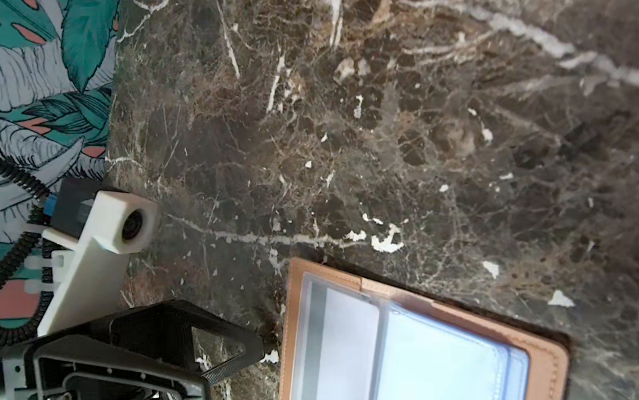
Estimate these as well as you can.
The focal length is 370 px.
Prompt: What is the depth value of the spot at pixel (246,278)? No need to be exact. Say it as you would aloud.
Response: Thirty centimetres

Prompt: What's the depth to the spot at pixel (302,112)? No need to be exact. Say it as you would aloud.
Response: Twenty-six centimetres

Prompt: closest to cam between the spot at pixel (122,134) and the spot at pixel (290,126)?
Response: The spot at pixel (290,126)

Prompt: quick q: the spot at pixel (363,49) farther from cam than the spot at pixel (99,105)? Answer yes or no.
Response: No

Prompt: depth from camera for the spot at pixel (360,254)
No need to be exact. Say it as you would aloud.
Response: Twenty-one centimetres

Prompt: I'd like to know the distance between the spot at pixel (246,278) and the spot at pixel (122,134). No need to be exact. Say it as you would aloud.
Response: Thirty-six centimetres

